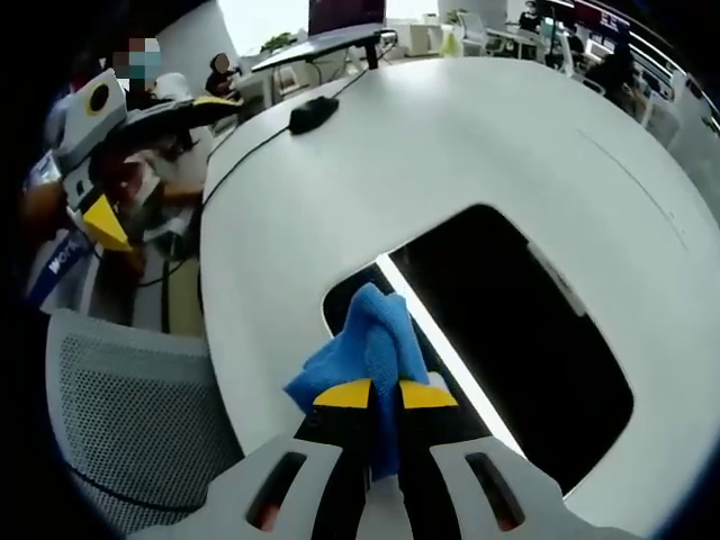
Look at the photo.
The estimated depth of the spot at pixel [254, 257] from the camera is 0.199 metres.
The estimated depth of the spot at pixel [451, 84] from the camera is 0.325 metres.
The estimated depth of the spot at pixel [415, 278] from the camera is 0.158 metres.
